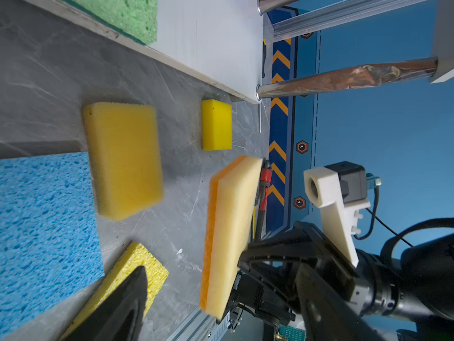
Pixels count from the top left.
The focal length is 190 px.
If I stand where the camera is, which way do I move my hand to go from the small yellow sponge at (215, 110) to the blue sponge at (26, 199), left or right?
left

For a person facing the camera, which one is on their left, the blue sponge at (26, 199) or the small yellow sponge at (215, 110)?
the small yellow sponge

